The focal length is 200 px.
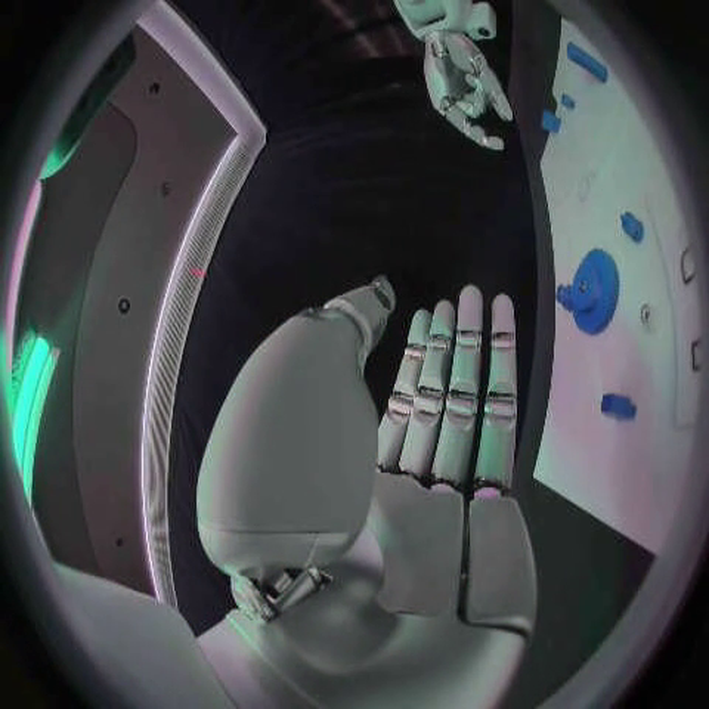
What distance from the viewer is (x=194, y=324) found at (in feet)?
3.362

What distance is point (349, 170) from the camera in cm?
69.3

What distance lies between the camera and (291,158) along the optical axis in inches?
35.78

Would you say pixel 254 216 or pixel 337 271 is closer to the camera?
pixel 337 271

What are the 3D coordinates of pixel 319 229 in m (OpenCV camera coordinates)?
(-0.140, -0.365, 0.674)

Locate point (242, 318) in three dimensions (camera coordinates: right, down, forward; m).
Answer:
(-0.495, -0.123, 0.774)

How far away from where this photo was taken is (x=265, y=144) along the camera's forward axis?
114.0 centimetres

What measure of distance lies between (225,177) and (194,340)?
94.5 cm

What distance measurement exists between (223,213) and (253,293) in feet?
2.775

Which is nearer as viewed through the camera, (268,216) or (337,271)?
(337,271)

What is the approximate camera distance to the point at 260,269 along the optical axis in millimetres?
778

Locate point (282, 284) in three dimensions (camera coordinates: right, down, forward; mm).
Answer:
(-279, -208, 697)

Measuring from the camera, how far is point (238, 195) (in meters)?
1.098

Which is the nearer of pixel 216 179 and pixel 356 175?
pixel 356 175

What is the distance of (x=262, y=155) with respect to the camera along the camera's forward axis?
110.5 cm

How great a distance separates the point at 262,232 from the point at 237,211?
18.33 inches

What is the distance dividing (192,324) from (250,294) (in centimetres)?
67.1

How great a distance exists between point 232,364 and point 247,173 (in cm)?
121.5

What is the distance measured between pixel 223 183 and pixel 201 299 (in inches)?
27.20

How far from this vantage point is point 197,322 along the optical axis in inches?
39.55

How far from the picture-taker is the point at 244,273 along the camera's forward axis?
0.831m
